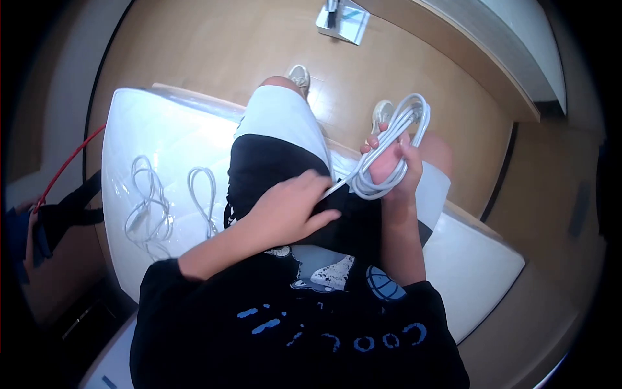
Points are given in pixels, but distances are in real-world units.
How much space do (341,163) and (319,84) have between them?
0.559 m

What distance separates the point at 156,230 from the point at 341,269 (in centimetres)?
62.8

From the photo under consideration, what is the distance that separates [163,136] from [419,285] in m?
0.753

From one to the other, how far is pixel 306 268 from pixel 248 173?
186mm

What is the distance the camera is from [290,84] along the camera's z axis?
0.396 m

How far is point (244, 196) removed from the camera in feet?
1.160

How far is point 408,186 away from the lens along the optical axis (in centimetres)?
28.3

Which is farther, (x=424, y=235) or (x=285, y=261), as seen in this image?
(x=424, y=235)

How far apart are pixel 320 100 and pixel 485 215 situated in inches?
50.10

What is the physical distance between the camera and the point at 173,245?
551 mm

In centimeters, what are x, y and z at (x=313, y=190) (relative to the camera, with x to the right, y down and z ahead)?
(0.5, 0.0, 27.6)

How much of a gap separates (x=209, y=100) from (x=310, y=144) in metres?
0.443

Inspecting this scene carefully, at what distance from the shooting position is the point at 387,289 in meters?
0.282

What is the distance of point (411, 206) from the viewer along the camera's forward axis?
0.308 meters

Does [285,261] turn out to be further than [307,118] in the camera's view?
No

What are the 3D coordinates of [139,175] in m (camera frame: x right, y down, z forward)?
(-0.572, -0.053, 0.491)

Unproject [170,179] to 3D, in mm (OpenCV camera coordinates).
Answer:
(-408, -33, 482)

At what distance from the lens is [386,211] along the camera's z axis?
325mm

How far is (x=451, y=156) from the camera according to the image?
1.088m

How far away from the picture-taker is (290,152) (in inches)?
13.96
